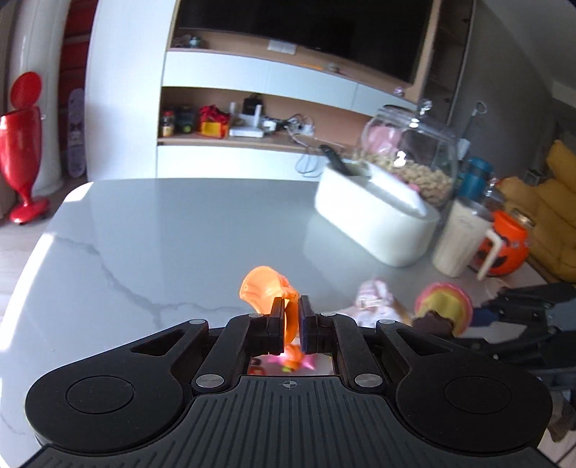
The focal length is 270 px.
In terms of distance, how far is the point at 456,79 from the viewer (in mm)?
1572

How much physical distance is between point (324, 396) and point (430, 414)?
2.6 cm

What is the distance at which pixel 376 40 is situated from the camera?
4.267ft

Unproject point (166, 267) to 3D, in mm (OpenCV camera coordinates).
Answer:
(-162, 39, 326)

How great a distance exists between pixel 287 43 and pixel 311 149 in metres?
0.689

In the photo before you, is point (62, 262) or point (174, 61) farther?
point (174, 61)

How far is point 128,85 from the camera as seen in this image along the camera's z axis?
99.8 centimetres

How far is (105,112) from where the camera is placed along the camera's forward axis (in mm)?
1025

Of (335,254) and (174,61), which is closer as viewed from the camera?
(335,254)

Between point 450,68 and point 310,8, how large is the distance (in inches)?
49.48

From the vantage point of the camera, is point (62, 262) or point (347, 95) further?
point (347, 95)

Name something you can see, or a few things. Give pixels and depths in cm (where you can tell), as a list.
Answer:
- orange pumpkin-shaped toy (264,290)
- grey marble table (162,230): 39.1 cm
- orange pumpkin bucket (503,245)
- cream jug (464,237): 39.6 cm

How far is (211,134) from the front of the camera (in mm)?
1407

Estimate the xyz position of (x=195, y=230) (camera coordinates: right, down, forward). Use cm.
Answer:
(-15.0, -1.2, 40.8)

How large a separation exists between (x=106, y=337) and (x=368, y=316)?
27.8cm

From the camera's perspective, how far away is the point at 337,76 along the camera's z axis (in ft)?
4.409

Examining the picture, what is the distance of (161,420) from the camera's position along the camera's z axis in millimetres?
43

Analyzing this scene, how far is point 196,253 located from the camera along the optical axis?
0.366 m
